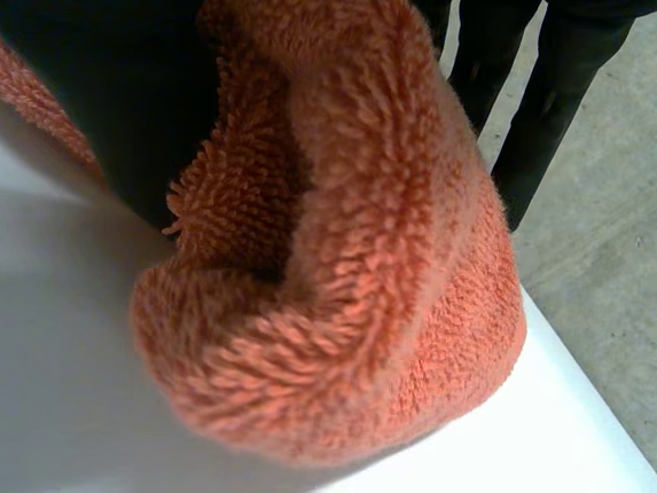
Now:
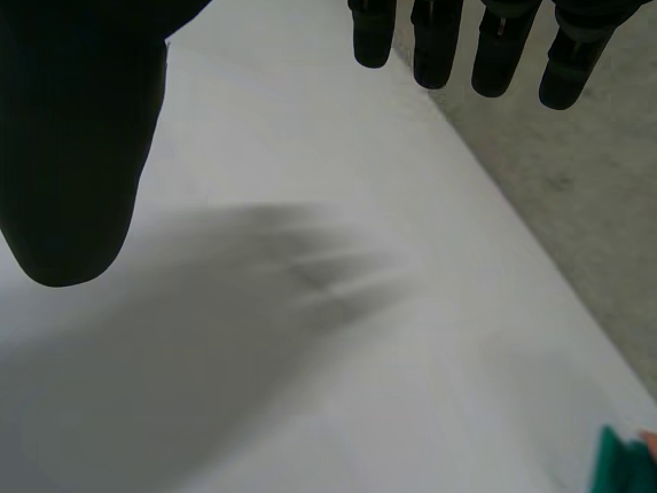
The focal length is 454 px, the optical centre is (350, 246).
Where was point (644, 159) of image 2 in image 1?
out of view
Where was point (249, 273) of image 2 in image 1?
out of view
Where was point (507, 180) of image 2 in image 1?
[614, 390]
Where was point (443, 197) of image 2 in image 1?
[595, 458]
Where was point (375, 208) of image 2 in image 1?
out of view
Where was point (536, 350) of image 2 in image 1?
out of view
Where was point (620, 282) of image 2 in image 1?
out of view
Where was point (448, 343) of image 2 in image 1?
out of view
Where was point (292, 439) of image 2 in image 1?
out of view
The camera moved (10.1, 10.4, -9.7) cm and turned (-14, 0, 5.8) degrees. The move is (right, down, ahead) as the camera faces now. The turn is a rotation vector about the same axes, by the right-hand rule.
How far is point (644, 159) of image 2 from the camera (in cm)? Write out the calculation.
Match in image 1: out of view, so can't triangulate
Depth: about 57.1 cm
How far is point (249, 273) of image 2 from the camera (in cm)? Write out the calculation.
Match in image 1: out of view, so can't triangulate
Depth: about 21.3 cm
